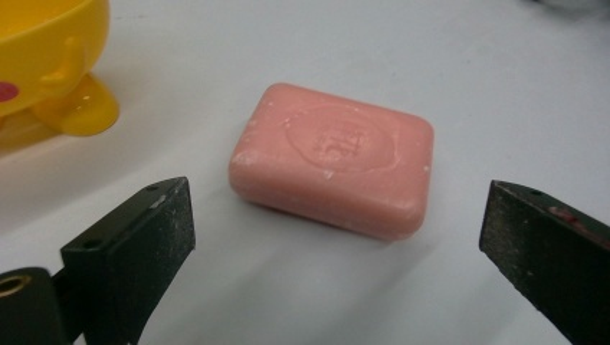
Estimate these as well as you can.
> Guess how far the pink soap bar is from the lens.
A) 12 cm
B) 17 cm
A
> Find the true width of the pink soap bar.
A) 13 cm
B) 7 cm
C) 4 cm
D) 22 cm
B
